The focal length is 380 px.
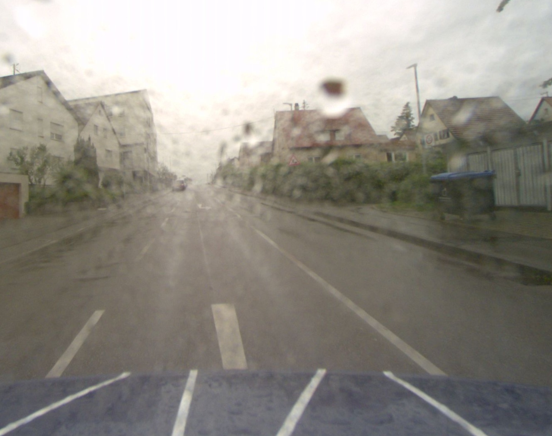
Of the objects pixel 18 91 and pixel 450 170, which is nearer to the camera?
pixel 450 170

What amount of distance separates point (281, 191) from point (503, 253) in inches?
673

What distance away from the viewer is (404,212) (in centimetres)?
1500

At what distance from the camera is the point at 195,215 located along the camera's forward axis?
17.0m

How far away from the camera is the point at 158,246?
31.2 feet

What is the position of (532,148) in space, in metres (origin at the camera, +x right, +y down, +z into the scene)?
(6.45, -1.92, 11.50)

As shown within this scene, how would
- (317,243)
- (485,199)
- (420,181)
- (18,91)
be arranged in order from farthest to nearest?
(18,91)
(420,181)
(485,199)
(317,243)

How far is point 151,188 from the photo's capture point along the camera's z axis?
5043 centimetres

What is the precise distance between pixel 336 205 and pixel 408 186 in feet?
14.6

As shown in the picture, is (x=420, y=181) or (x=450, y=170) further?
(x=420, y=181)

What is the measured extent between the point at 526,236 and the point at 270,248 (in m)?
5.35

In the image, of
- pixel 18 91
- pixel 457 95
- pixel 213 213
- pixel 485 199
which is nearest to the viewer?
pixel 485 199

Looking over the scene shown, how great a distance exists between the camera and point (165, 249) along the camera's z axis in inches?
360

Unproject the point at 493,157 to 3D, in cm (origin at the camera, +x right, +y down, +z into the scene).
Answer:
(616, -188, 1278)

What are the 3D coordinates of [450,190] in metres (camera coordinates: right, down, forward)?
(4.34, -0.78, 11.12)

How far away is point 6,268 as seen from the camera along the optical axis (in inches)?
289

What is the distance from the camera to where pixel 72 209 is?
835 inches

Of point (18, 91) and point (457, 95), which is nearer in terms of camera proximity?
point (18, 91)

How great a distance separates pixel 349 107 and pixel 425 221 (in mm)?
39461

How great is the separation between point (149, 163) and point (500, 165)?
54.1 metres

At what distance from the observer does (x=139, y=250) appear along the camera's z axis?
912cm

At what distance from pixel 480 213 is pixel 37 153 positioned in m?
27.0

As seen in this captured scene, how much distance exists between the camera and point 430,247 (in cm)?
888
